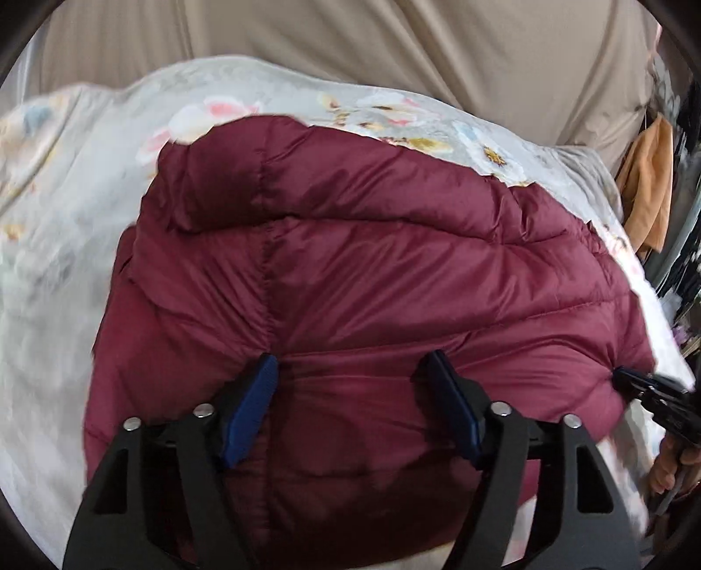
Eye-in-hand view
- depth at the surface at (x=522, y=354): 0.106m
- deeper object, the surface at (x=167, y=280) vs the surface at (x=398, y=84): The surface at (x=398, y=84)
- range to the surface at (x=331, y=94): 0.422m
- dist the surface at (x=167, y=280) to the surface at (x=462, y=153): 0.432m
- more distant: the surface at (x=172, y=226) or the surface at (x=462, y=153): The surface at (x=462, y=153)
